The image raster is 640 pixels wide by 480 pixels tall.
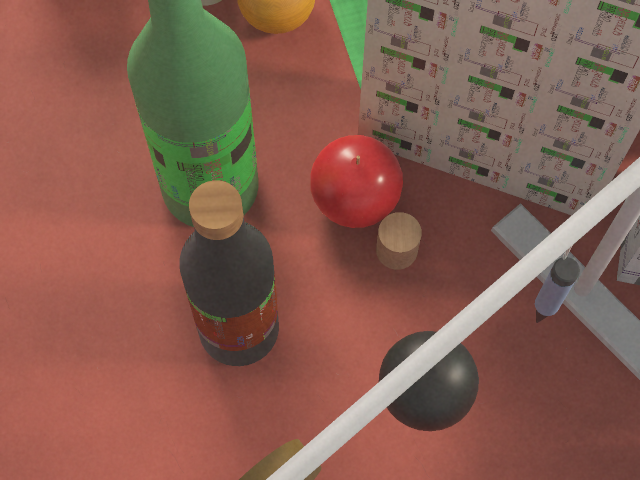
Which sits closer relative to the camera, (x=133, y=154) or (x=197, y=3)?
(x=197, y=3)

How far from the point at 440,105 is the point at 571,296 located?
0.176m

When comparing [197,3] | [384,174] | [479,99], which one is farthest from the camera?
[384,174]

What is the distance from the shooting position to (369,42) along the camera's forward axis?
0.819 metres

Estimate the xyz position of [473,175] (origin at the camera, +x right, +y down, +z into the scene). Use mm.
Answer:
(118, -50, 939)

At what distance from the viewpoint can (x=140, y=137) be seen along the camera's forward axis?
3.160ft

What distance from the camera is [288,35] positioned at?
99.8 cm

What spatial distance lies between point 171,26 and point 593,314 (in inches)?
15.35

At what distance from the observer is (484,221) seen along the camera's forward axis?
93.8 cm

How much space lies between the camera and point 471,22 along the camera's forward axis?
2.469 feet

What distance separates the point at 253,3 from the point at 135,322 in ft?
0.872

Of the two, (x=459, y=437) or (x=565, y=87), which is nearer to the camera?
(x=565, y=87)

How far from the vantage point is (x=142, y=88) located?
75.9cm

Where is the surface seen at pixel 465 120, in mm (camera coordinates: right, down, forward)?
(104, -85, 866)

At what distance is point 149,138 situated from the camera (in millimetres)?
822

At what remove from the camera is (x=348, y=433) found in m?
0.612

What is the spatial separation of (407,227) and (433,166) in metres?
0.077
